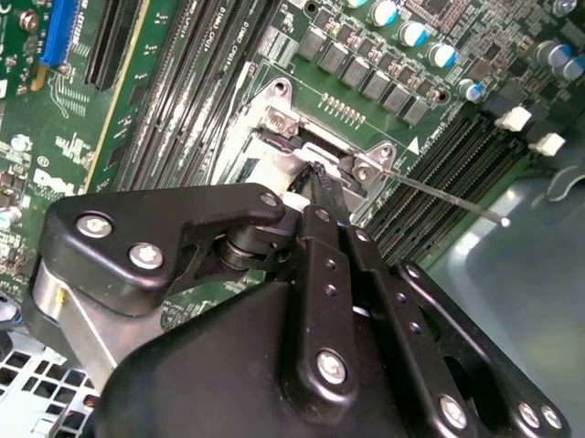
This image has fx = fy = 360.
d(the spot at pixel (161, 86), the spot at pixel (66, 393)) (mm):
231
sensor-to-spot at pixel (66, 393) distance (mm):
252
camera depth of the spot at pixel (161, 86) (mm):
152
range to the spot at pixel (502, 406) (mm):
84
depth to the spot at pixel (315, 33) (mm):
140
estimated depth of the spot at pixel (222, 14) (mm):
139
